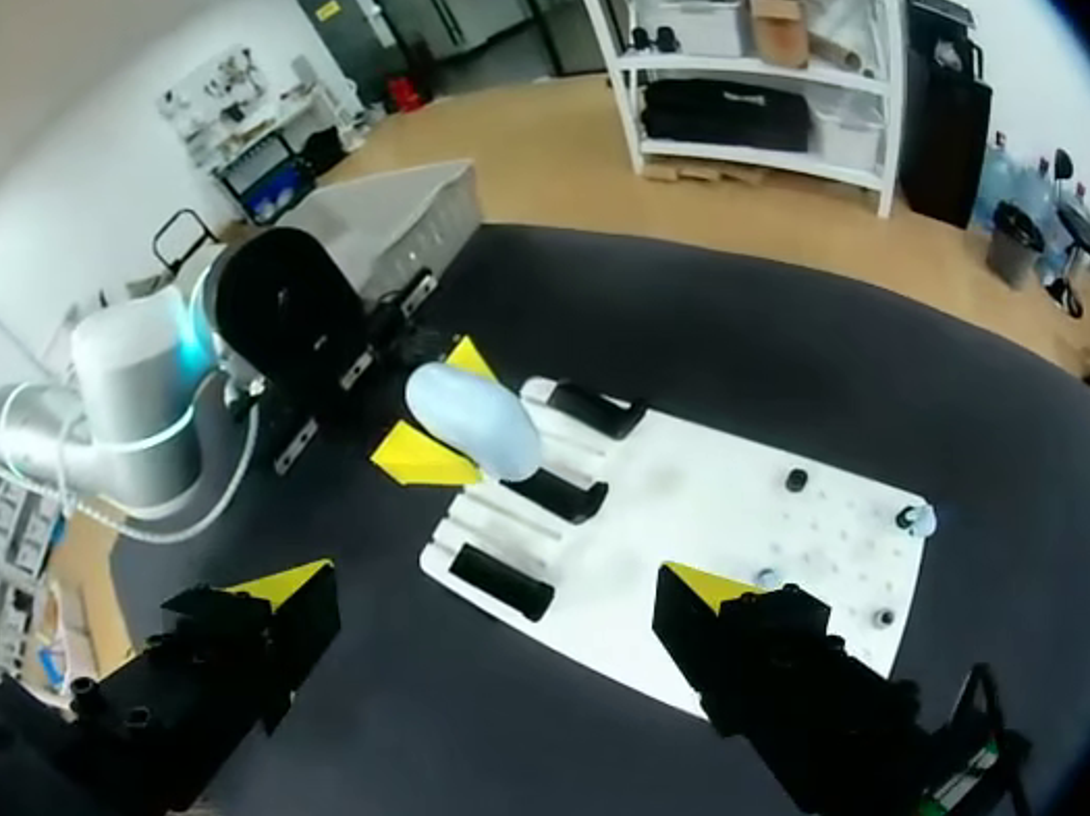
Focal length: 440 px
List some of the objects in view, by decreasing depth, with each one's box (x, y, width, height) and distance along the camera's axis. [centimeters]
1. white metal shelf: [639, 139, 243, 52]; 121.6 cm
2. white plastic box: [280, 160, 204, 141]; 56.9 cm
3. white pegboard tray: [421, 378, 505, 338]; 24.0 cm

